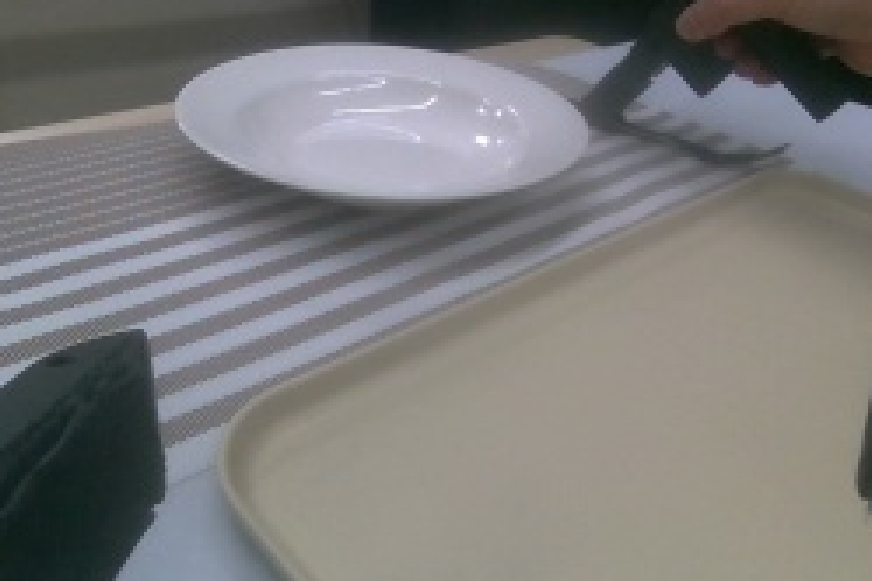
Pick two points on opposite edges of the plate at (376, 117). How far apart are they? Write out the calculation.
True size ≈ 20.9 cm
Edge pixels: (176, 104), (587, 145)
Apparent size = √((587 - 176)² + (145 - 104)²) = 413 px
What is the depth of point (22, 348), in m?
0.27
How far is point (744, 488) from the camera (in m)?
0.24
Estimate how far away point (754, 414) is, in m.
0.27
